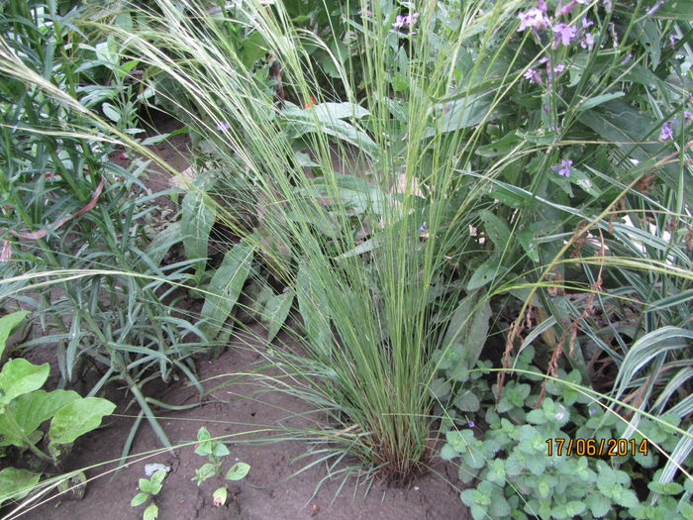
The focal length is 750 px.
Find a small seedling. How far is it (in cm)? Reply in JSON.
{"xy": [216, 465], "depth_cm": 84.0}
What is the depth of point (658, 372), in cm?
84.7
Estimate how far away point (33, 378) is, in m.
0.82
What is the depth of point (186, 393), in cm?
97.9
